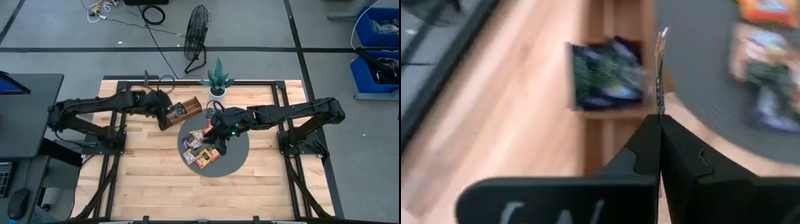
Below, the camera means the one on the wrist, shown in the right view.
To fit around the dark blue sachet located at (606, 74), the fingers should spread 1.9 in.
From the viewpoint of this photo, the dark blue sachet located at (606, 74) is 10.2 in away.
